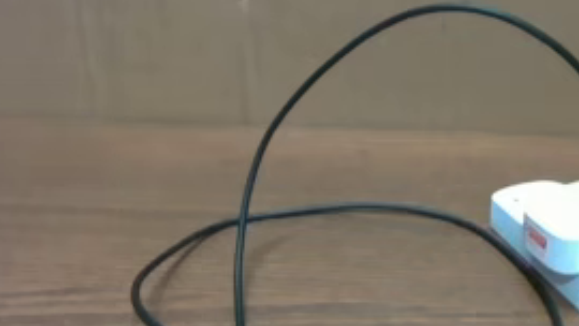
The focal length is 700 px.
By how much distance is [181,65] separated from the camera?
0.65 metres

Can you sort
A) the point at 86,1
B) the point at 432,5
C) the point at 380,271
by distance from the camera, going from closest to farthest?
the point at 380,271, the point at 432,5, the point at 86,1

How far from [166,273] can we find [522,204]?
0.747 feet

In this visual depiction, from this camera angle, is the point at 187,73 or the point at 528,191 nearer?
the point at 528,191

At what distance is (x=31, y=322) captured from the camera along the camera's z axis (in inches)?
16.45

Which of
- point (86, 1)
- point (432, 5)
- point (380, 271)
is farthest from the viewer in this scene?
point (86, 1)

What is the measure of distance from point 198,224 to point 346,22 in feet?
0.73

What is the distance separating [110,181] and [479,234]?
0.949 ft

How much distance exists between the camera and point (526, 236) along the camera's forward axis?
0.39m

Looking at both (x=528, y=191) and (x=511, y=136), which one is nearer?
(x=528, y=191)

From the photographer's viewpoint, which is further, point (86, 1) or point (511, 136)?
point (86, 1)

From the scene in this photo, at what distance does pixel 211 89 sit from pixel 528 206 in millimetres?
350

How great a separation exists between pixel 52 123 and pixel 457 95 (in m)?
0.38

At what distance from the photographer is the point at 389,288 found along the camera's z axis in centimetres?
41.5

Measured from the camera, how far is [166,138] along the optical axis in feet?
2.09

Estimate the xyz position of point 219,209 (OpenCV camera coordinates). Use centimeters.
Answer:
(-4.8, 3.3, 51.9)

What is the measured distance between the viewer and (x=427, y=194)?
51.6cm

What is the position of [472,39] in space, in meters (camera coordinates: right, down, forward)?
(0.158, -0.106, 0.581)

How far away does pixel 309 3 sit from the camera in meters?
0.60

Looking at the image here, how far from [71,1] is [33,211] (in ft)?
0.69

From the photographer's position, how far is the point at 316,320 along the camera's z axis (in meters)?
0.40

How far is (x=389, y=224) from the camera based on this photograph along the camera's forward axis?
0.48 m

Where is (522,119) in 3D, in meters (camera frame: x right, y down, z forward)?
(0.209, -0.040, 0.600)
